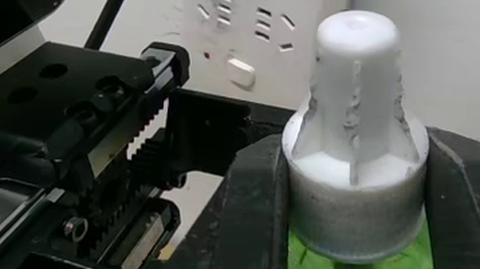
Input: need width of the white cap @ (354, 147)
Use centimeters. Reply in plain English.
Output: In reality, the white cap @ (354, 147) is 2.5 cm wide.
Input: In the real world, how long is the white cap @ (354, 147) in centimeters? Reply in plain English.
Output: In the real world, the longest dimension of the white cap @ (354, 147) is about 4.4 cm.
Input: Depth of the bottle @ (360, 265) from the viewer in centimeters? Reply in plain English.
Output: From the lens, the bottle @ (360, 265) is about 9.8 cm away.
